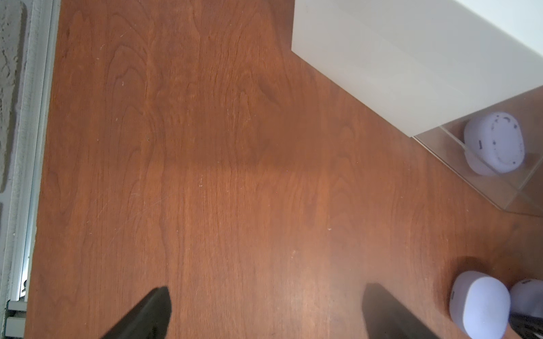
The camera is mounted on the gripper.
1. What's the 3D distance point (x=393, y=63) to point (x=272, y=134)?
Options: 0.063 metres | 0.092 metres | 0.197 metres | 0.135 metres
0.135 metres
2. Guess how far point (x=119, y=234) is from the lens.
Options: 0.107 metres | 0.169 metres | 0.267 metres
0.267 metres
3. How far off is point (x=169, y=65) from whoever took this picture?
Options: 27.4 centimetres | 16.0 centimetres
27.4 centimetres
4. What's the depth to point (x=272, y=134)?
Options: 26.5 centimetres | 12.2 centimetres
26.5 centimetres
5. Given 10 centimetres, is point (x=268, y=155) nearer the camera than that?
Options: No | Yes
No
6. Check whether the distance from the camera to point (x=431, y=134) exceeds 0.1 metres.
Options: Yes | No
Yes
